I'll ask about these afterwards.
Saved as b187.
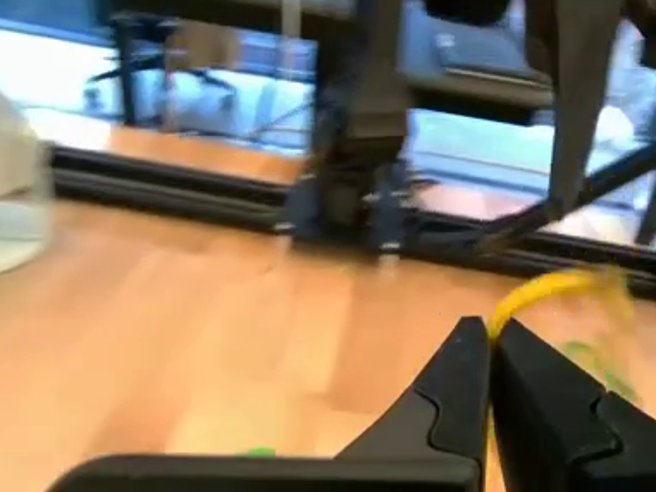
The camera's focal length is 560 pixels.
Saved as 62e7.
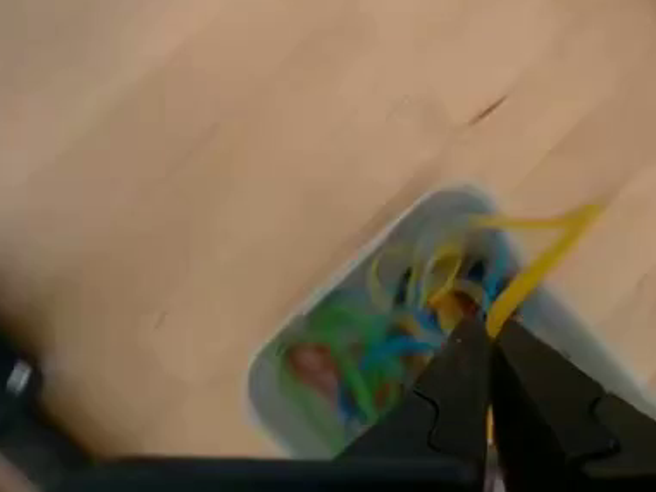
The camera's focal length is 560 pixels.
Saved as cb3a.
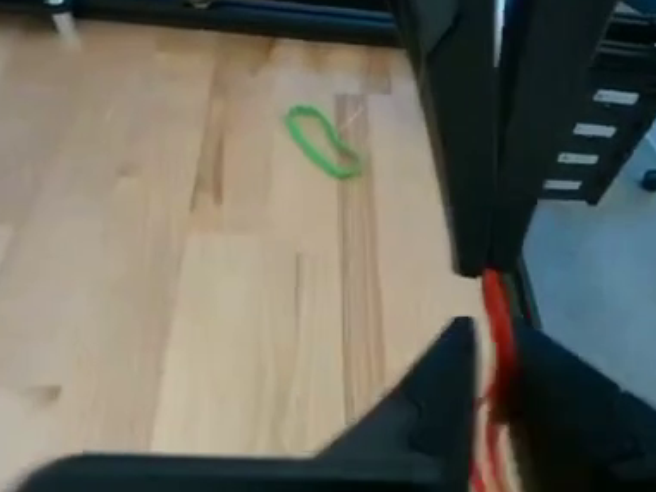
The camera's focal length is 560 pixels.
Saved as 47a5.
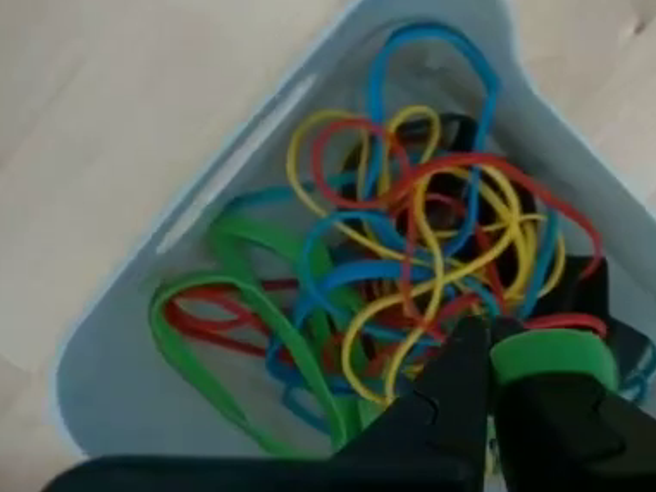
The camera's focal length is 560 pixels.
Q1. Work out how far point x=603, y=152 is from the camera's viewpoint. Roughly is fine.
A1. 21 cm

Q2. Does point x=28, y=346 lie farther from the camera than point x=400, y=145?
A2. yep

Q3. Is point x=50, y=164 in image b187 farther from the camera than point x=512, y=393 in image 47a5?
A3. yep

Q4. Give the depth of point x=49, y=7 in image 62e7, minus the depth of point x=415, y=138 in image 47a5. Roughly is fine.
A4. 15 cm

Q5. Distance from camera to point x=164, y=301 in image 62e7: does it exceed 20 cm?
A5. yep

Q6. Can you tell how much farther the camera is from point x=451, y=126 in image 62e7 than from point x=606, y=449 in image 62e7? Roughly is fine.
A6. 26 cm

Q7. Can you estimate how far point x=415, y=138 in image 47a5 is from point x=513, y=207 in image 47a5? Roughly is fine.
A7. 4 cm

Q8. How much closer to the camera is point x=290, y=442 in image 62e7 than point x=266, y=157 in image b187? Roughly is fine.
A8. 41 cm

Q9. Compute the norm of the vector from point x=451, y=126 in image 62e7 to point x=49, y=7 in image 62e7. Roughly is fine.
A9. 23 cm

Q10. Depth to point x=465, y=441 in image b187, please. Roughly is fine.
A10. 6 cm

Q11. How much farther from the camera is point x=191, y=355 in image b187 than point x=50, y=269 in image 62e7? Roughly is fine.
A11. 13 cm

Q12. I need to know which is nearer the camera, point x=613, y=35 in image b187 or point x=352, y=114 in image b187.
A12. point x=613, y=35 in image b187

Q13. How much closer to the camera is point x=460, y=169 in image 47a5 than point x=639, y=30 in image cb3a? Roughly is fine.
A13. 33 cm

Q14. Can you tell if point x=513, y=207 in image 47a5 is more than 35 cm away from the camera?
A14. nope

